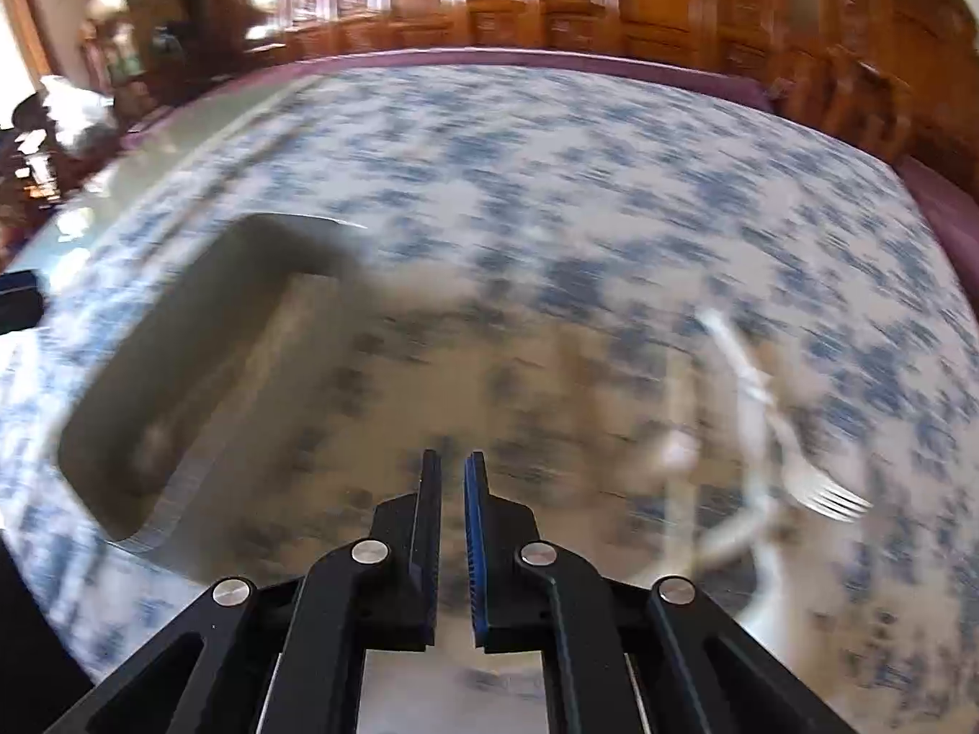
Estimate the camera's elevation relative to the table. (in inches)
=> The camera is at 8 inches.
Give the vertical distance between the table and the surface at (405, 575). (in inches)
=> Its height is 4 inches.
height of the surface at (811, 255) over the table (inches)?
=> It's 0 inches up.
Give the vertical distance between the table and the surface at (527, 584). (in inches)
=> Its height is 4 inches.
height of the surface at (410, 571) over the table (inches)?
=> It's 4 inches up.
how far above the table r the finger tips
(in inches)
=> I'd estimate 3 inches.
